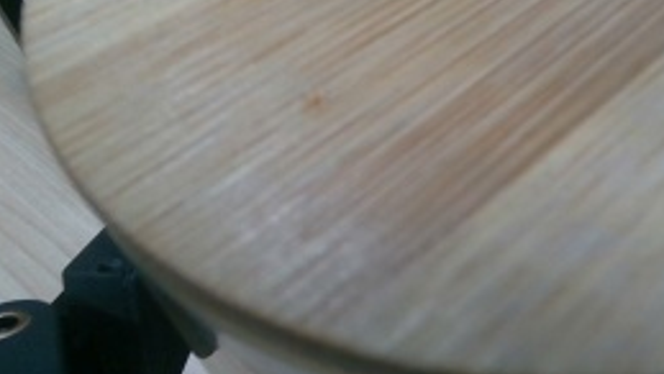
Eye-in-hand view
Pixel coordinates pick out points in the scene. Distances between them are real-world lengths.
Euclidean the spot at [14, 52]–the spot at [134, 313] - 25.1 centimetres
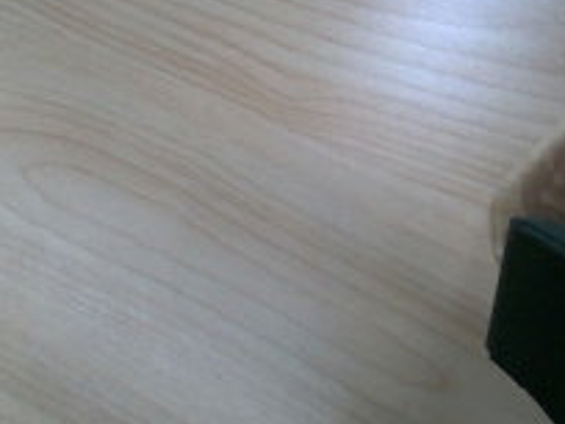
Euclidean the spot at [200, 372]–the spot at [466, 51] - 12.9 centimetres
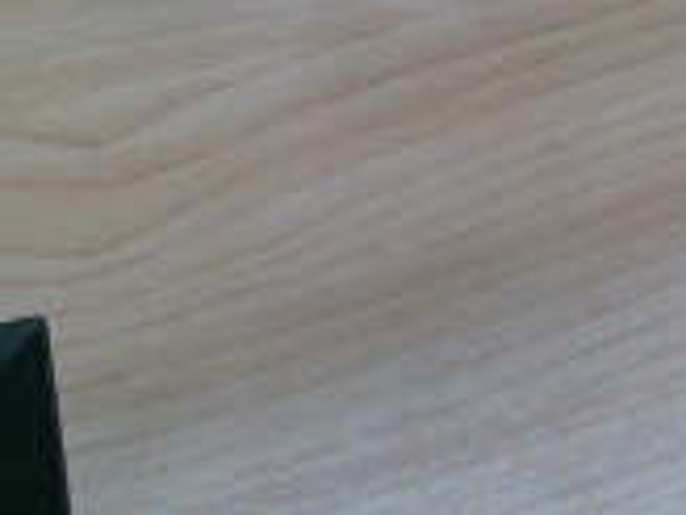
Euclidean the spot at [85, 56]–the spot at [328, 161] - 5.7 centimetres
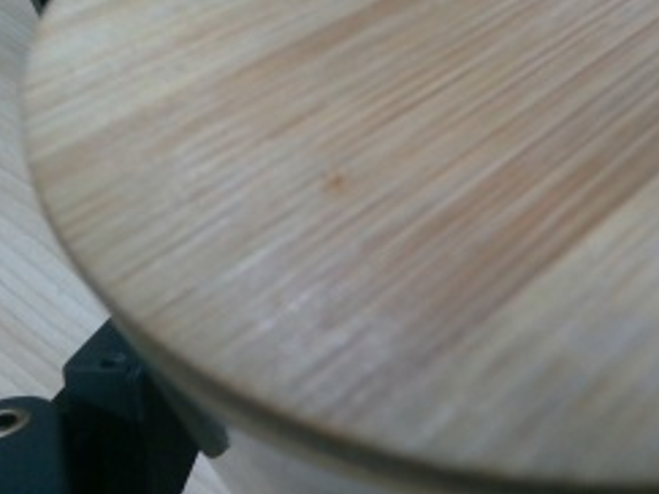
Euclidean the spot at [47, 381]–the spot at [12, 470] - 14.8 centimetres
